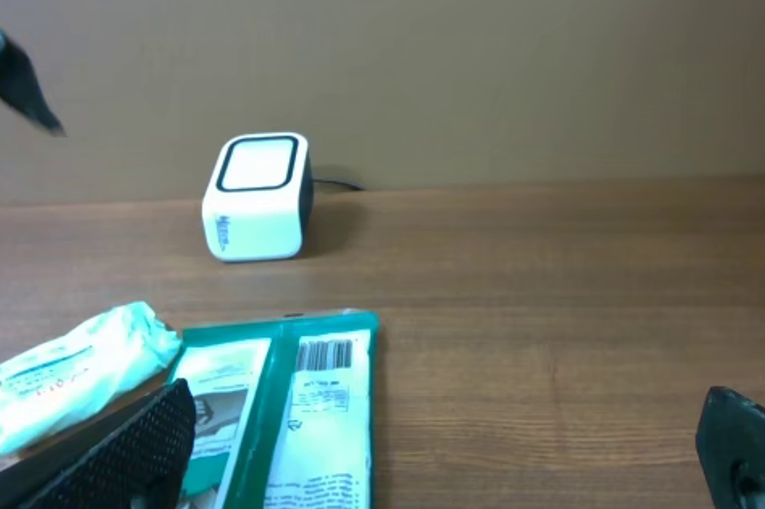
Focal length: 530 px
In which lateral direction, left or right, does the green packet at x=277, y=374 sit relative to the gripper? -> From what I can see, left.
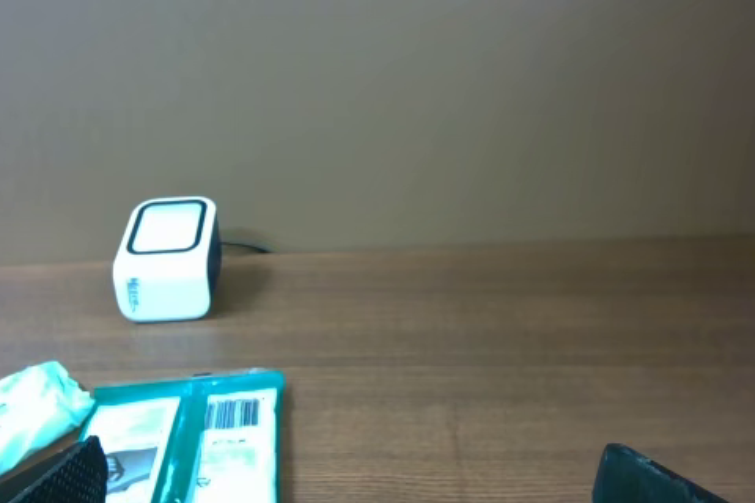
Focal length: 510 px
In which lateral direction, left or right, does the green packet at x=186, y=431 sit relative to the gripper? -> From what I can see, left.
